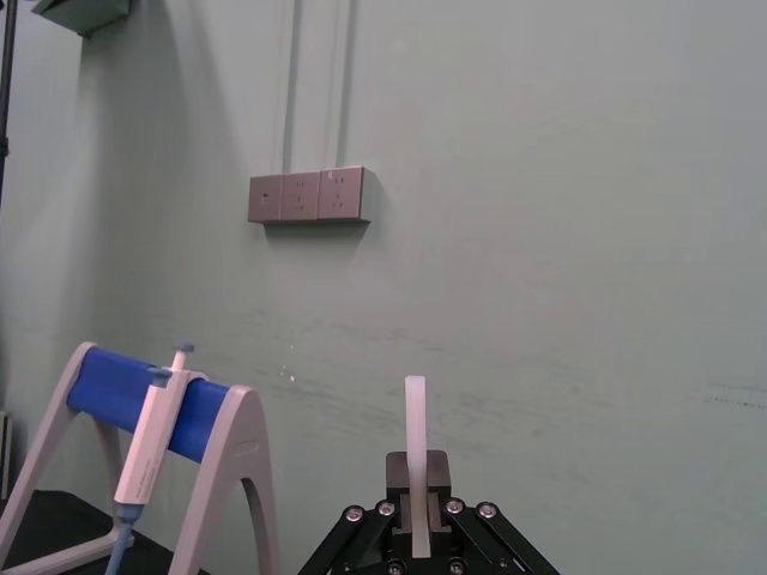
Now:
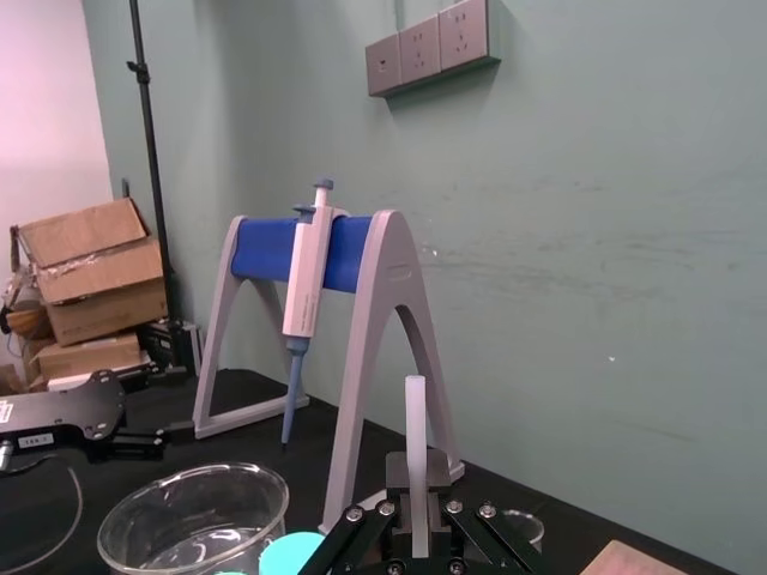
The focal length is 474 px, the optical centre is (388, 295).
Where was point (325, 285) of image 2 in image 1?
[170, 448]
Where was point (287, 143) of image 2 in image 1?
[157, 239]
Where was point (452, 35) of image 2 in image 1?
[330, 192]
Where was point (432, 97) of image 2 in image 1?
[307, 236]
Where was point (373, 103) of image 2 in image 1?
[251, 227]
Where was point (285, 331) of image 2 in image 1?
[118, 496]
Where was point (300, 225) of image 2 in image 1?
[153, 388]
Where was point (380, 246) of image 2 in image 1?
[231, 424]
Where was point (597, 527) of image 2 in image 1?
out of view
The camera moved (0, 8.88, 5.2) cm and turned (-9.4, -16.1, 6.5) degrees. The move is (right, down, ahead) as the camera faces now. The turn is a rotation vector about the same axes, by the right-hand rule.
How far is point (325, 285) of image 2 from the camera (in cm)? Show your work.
Same point in image 1: (170, 448)
Lens distortion: small
Corrected for the turn = (170, 448) rotated by (9.4, 16.1, -6.5) degrees = (333, 371)
Shift in y = 371 - 285 = 86 px
Pixels from centre = 371 - 295 = 76 px
Depth = (focal length × move down - pixels from centre × move ahead) / shift = (474 × 8.88 - 76 × 5.2) / 86 = (4209.12 - 395.2) / 86 = 3813.92 / 86 = 44.3 cm
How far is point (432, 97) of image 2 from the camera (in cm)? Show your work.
Same point in image 1: (307, 236)
Lens distortion: small
Corrected for the turn = (307, 236) rotated by (9.4, 16.1, -6.5) degrees = (430, 158)
Shift in y = 158 - 97 = 61 px
Pixels from centre = 158 - 295 = -137 px
Depth = (focal length × move down - pixels from centre × move ahead) / shift = (474 × 8.88 - (-137) × 5.2) / 61 = (4209.12 - (-712.4)) / 61 = 4921.52 / 61 = 80.7 cm
